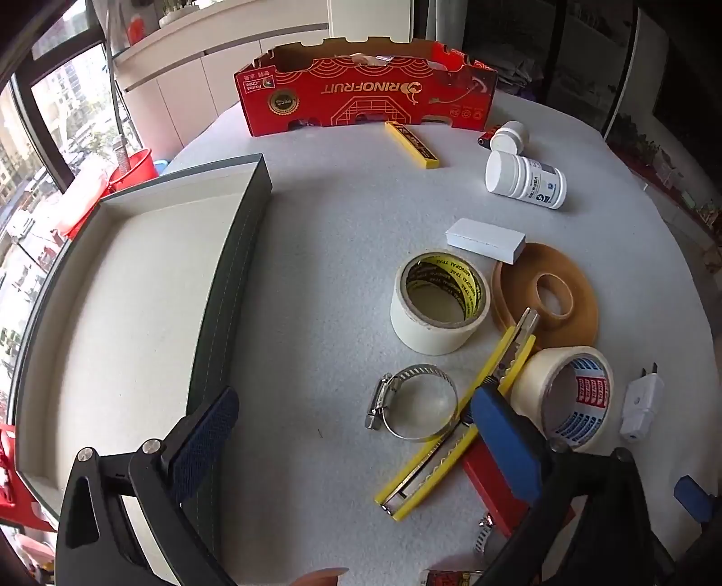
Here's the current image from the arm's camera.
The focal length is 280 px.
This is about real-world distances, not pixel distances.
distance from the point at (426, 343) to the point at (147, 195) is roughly 0.28 m
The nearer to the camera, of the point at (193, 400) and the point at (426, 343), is the point at (193, 400).
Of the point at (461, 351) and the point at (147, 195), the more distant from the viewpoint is the point at (147, 195).
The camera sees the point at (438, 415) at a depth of 0.12 m.
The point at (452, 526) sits 0.10 m from the camera.
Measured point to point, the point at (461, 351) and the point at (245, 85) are 0.32 m apart.
